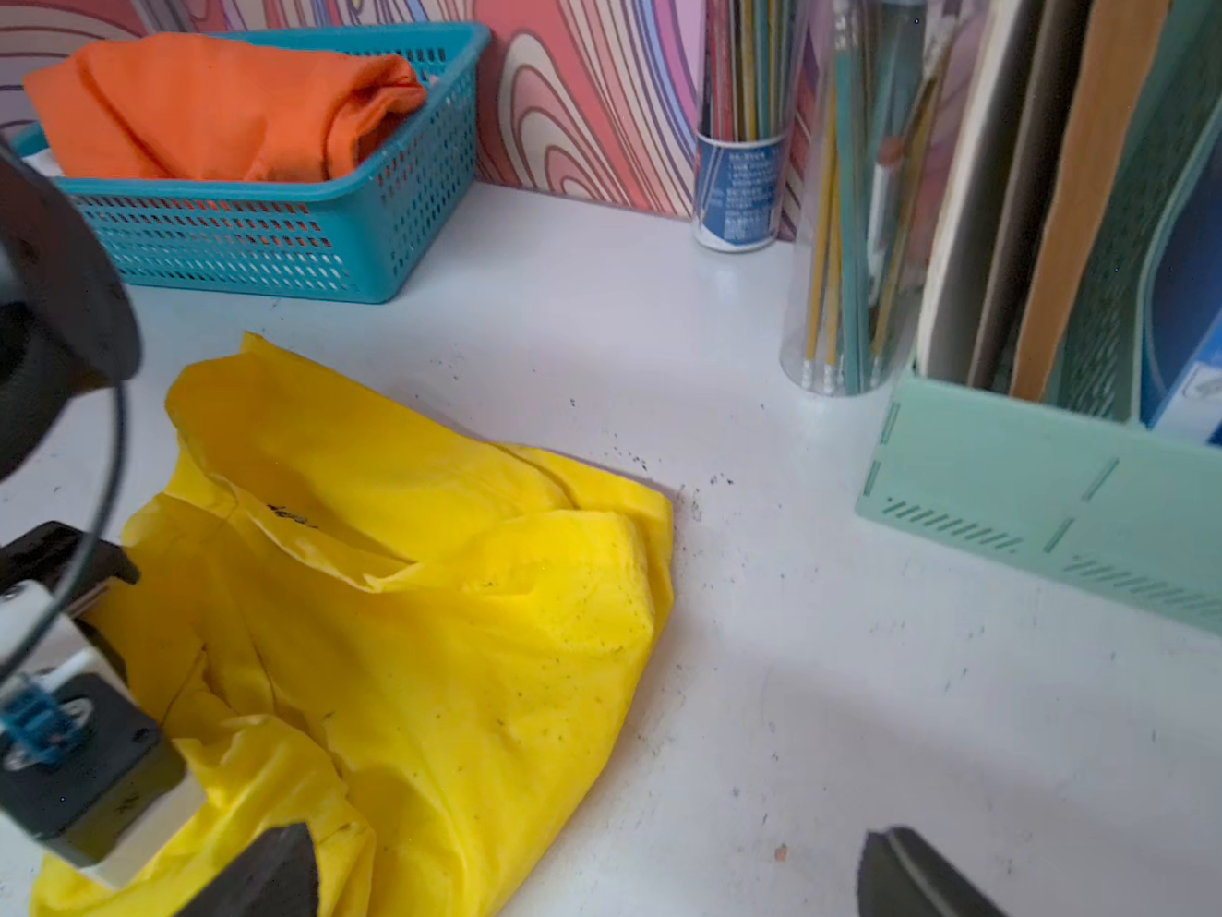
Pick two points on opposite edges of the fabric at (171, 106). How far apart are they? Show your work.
Physical size ≈ 28.0 cm
Edge pixels: (34, 103), (411, 112)
Size in the image = sqrt((411 - 34)^2 + (112 - 103)^2) = 377 px
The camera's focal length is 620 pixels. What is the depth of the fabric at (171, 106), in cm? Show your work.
Distance from the camera = focal length * physical size / size in the image = 620 * 28.0 / 377 = 46.0 cm
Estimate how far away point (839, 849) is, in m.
0.244
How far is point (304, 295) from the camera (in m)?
0.495
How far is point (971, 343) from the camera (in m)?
0.255
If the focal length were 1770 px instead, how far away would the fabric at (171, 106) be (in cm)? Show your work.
Distance from the camera = focal length * physical size / size in the image = 1770 * 28.0 / 377 = 131.5 cm
